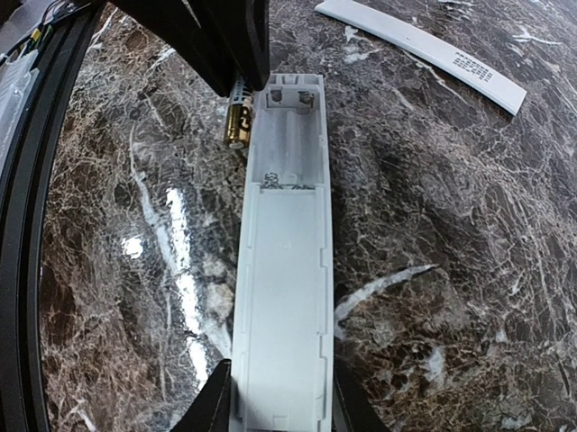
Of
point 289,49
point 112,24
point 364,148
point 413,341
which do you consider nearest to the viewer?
point 413,341

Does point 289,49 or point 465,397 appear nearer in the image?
point 465,397

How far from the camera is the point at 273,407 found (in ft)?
0.24

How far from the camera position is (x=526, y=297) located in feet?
0.32

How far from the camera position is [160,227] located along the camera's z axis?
12.8 centimetres

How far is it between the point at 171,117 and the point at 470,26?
22.3cm

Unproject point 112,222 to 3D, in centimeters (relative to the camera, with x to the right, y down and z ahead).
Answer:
(-7.9, 0.3, 13.2)

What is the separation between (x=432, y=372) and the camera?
0.09 meters

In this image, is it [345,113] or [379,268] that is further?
[345,113]

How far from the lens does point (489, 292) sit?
10.1 centimetres

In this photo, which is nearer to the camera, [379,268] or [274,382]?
[274,382]

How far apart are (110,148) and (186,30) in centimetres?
9.4

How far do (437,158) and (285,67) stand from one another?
0.10m

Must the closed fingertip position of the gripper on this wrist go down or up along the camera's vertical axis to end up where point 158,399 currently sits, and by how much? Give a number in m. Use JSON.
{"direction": "down", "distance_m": 0.018}

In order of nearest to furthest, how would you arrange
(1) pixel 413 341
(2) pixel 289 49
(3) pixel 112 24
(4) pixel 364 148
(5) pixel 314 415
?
1. (5) pixel 314 415
2. (1) pixel 413 341
3. (4) pixel 364 148
4. (2) pixel 289 49
5. (3) pixel 112 24

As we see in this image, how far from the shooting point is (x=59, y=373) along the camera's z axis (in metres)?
0.10

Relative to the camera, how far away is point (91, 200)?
0.14m

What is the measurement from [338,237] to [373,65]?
0.11 m

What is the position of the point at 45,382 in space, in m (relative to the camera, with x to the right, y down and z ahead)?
(-0.110, 0.077, 0.102)

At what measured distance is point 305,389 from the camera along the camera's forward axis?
0.08 metres

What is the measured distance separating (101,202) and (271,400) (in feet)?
0.40

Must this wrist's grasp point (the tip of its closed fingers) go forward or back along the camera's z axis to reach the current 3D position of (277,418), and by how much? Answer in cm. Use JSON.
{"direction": "back", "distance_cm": 2.1}

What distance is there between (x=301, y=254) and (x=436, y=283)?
57 mm

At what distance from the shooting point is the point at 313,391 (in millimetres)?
75

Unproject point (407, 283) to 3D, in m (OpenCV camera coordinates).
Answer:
(0.048, 0.025, 0.108)

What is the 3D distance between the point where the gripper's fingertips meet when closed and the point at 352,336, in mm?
28

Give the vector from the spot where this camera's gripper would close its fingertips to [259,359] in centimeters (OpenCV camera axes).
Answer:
(-0.6, -1.2, -1.3)
